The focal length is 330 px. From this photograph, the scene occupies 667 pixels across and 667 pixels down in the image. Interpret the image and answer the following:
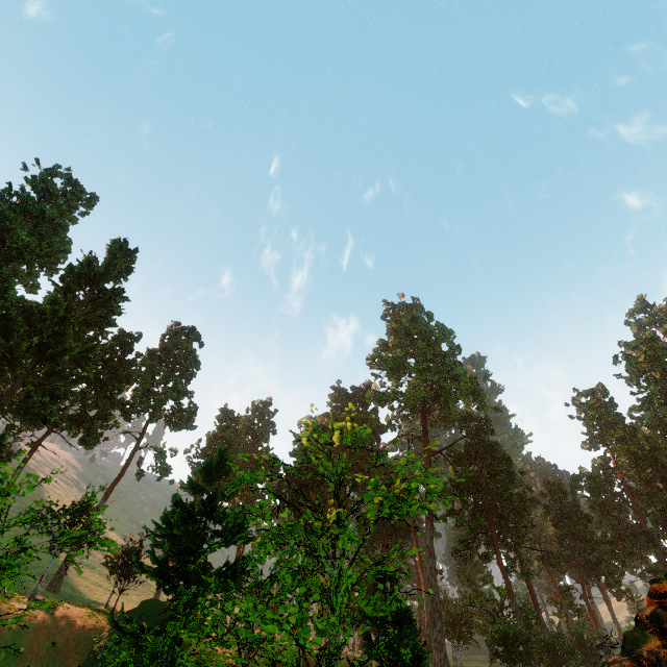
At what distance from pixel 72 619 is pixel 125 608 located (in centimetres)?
1695

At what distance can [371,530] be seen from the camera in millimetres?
12211

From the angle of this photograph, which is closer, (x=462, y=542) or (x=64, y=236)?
(x=462, y=542)

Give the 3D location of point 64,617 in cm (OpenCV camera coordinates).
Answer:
(-1685, 1776, 2086)

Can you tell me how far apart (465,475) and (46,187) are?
61990mm

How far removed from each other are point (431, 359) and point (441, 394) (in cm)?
690

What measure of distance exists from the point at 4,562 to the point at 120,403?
3116 cm

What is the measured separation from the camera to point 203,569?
904 inches

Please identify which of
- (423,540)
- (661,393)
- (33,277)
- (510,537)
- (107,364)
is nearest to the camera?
(107,364)

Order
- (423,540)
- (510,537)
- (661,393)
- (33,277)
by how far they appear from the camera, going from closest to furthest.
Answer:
1. (33,277)
2. (510,537)
3. (661,393)
4. (423,540)

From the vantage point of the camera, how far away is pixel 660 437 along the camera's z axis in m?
50.3

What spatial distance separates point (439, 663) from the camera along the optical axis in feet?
110

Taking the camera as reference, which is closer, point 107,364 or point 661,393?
point 107,364

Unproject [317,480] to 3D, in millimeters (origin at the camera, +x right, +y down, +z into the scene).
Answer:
(-1957, 17867, 40406)

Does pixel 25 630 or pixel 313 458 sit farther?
pixel 25 630

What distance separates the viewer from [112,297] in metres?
34.2

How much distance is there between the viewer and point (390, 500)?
12781mm

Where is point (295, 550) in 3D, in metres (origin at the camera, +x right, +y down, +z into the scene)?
(-1.69, 9.68, 14.85)

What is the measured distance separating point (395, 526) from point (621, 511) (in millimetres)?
33741

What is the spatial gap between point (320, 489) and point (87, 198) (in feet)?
165

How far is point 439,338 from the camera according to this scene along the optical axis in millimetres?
57094

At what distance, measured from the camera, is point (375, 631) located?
3947 centimetres

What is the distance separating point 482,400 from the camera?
51250 millimetres
